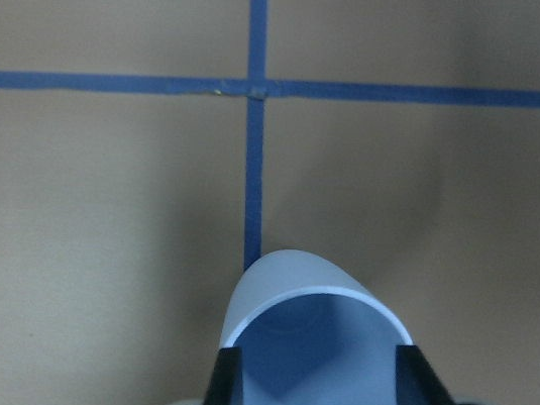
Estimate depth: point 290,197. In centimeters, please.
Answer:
That's 28.2 cm.
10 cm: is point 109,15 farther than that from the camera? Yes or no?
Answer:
yes
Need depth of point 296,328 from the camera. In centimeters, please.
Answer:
About 28.1 cm from the camera.
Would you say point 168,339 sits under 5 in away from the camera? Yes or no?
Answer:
no
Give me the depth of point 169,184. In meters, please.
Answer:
I'd estimate 0.283 m.
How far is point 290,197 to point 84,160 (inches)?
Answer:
~4.9 in
